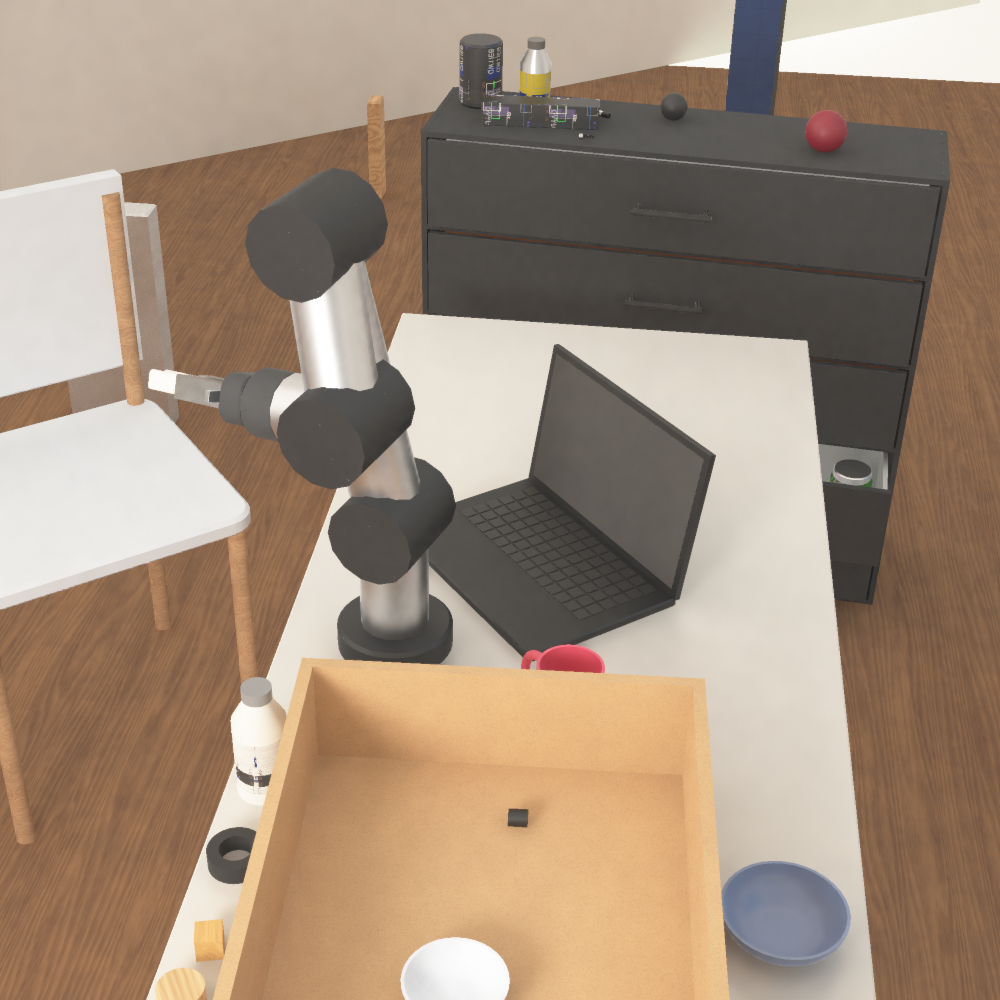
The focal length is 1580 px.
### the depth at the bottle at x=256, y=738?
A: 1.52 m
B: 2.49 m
A: 1.52 m

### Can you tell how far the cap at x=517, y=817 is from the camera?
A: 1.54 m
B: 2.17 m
A: 1.54 m

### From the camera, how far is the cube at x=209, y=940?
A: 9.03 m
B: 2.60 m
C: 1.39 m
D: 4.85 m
C: 1.39 m

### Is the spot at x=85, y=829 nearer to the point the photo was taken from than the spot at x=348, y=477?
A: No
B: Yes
A: No

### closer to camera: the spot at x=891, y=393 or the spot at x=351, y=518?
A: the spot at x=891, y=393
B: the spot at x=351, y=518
B: the spot at x=351, y=518

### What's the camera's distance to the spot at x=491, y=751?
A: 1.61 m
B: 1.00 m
A: 1.61 m

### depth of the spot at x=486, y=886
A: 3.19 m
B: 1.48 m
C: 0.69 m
B: 1.48 m

